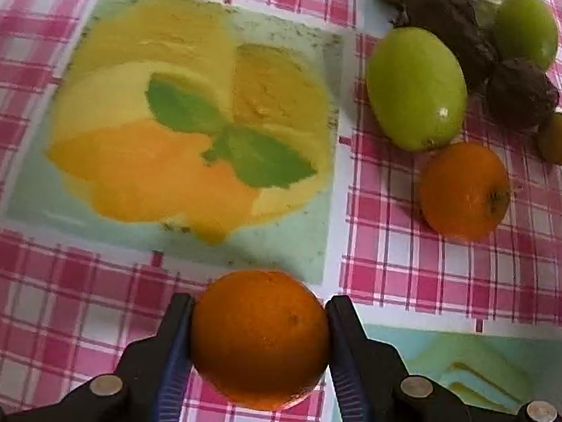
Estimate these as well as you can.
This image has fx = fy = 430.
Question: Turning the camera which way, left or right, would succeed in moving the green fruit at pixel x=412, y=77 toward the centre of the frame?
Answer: right

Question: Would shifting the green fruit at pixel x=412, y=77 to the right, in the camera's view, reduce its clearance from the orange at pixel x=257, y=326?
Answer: no

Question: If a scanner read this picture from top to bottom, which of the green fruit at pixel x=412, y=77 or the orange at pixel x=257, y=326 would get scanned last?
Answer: the orange

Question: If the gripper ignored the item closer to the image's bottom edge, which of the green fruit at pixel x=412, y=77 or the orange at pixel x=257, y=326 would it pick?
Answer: the green fruit

